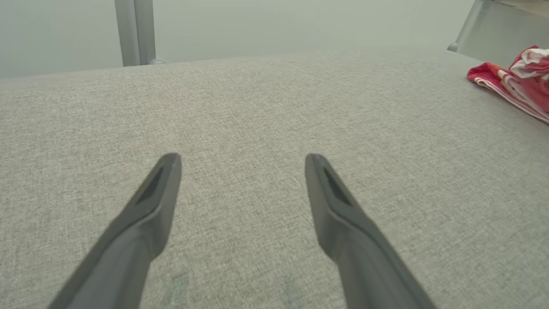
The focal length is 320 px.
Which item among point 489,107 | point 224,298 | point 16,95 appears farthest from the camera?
point 489,107

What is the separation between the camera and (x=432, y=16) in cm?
95.6

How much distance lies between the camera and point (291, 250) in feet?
0.51

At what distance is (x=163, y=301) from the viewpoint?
12.2 cm

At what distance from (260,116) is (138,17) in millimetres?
456

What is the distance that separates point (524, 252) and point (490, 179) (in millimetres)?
61

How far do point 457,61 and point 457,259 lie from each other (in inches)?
15.28

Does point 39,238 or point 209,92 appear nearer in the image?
point 39,238

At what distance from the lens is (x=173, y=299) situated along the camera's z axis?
124 millimetres

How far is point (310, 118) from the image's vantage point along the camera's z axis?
254 mm

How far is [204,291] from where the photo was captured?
0.425 ft

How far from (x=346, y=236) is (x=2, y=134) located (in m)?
0.22

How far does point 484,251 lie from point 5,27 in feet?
2.16

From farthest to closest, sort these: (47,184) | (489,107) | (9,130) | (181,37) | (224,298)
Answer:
(181,37), (489,107), (9,130), (47,184), (224,298)

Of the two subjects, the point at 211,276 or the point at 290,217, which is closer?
the point at 211,276

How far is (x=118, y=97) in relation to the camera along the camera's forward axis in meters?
0.24

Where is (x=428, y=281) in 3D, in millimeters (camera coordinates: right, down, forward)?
(72, 60, 158)

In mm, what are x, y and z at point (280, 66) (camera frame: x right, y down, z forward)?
(7, -101, 358)

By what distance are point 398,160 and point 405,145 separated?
0.03 m

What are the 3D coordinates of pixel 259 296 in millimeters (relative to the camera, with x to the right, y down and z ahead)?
(-7, 60, 133)

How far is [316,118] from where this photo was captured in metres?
0.26

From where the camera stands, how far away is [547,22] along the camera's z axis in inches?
125.61

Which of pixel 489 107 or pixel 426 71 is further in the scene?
pixel 426 71
